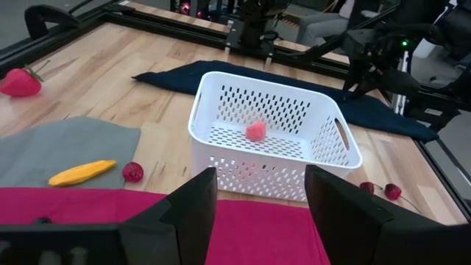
would 7.9 centimeters of forward travel leave the gripper short of the cherry near (132, 171)
Return a boolean.
true
What direction, left or right, puts the gripper in line with the cherry near (132, 171)?
left
